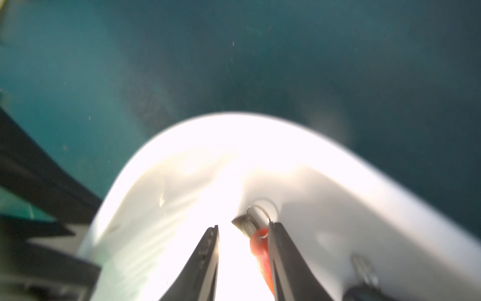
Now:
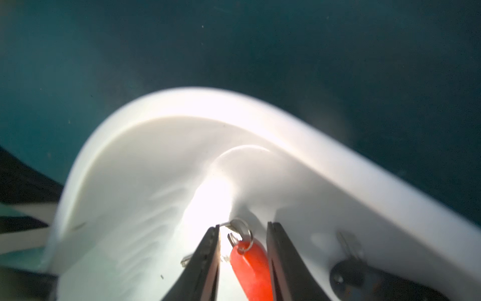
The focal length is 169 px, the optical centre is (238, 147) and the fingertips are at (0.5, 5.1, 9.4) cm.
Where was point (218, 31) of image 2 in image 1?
[248, 50]
